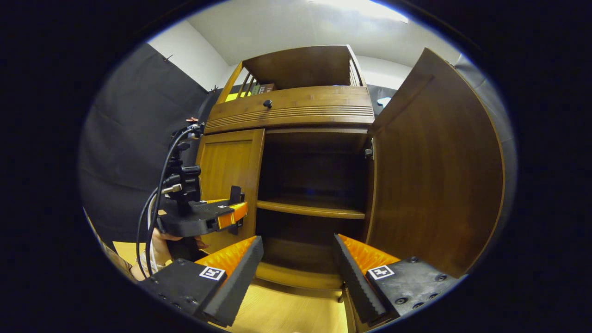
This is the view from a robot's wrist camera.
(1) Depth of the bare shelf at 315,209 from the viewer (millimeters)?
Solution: 330 millimeters.
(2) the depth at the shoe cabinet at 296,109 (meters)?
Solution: 0.377 meters.
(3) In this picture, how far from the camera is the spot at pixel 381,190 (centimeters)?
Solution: 23.1 centimeters.
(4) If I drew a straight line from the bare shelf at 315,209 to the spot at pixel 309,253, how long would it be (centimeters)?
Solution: 41.2 centimeters.
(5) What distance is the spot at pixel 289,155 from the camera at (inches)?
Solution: 30.0 inches.
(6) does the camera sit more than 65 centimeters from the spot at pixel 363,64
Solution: Yes.
